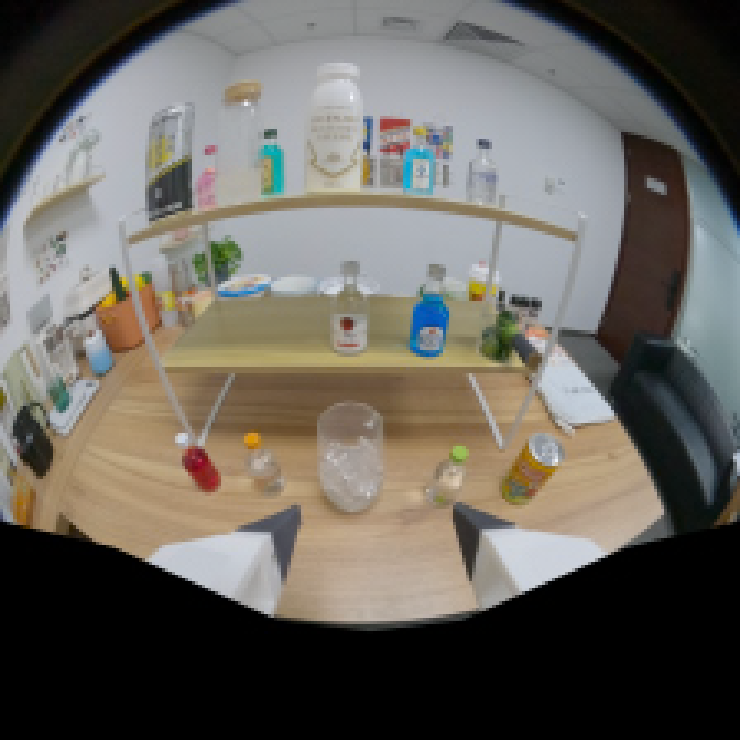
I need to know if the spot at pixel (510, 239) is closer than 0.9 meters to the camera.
nope
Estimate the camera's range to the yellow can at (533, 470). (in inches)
11.2 inches
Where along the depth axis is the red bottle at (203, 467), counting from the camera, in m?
0.300 meters
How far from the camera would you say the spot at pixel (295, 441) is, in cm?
41.5 centimeters
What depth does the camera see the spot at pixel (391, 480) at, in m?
0.365 meters
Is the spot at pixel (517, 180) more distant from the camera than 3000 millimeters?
nope
